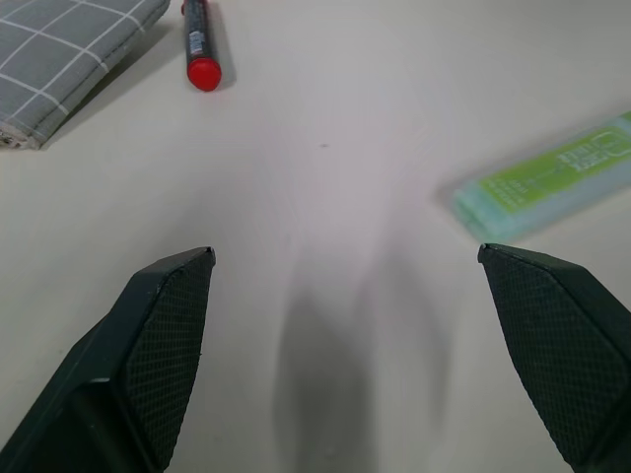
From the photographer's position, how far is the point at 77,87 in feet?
0.69

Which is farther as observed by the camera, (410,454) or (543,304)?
(410,454)

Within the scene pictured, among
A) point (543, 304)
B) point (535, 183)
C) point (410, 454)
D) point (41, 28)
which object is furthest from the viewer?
point (41, 28)

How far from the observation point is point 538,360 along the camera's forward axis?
0.252ft

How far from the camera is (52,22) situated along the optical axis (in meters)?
0.23

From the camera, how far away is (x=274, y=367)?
4.66 inches

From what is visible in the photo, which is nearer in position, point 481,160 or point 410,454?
point 410,454

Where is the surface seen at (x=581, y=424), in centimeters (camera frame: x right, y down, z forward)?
(4.6, 3.2, 6.5)

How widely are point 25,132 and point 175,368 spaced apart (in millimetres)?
189

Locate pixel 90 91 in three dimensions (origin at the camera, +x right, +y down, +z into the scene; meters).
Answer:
(-0.132, -0.087, 0.232)

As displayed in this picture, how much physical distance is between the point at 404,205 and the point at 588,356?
10.0 centimetres

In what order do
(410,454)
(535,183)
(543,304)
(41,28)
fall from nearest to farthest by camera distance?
1. (543,304)
2. (410,454)
3. (535,183)
4. (41,28)

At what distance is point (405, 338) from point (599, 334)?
0.217 ft

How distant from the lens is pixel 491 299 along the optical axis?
0.13m

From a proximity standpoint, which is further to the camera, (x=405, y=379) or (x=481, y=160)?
(x=481, y=160)

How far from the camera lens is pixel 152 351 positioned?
64 mm

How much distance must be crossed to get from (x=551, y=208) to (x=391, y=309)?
2.89 inches

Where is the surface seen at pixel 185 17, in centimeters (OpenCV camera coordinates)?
(-8.1, -14.2, 25.2)

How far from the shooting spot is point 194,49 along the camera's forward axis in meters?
0.22

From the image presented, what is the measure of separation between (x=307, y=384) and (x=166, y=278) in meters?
0.06

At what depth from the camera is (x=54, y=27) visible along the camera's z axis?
9.04 inches

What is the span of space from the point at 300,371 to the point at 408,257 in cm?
5.6

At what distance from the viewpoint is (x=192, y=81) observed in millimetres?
216
